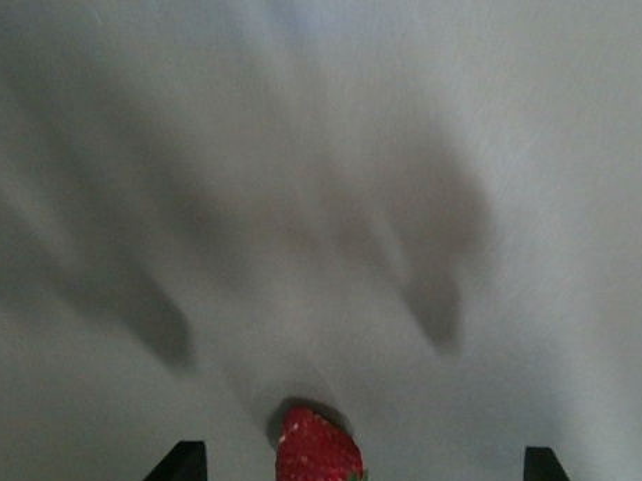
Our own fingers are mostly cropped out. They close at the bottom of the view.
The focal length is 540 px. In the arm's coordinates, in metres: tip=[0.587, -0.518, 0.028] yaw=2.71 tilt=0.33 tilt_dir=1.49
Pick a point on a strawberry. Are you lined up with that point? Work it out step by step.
Strawberry: at (320, 471)
Where the gripper would land: (360, 412)
Gap right in the image ≈ -0.015 m
Gap up in the image ≈ -0.004 m
Image right, in the arm's axes = (cos(yaw), sin(yaw)) = (cos(2.71), sin(2.71)) = (-0.908, 0.418)
Image up, in the arm's axes = (-sin(yaw), cos(yaw)) = (-0.418, -0.908)
Move = gap right * image right + gap up * image up = -0.015 * (-0.908, 0.418) + (-0.004) * (-0.418, -0.908) = (0.015, -0.003) m
New position = tip + move = (0.587, -0.518) + (0.015, -0.003) = (0.602, -0.521) m
Length of the move = sqrt(0.015^2 + (-0.003)^2) = 0.015 m
Lined up (within 0.02 m)? 0.015 < 0.02, so yes
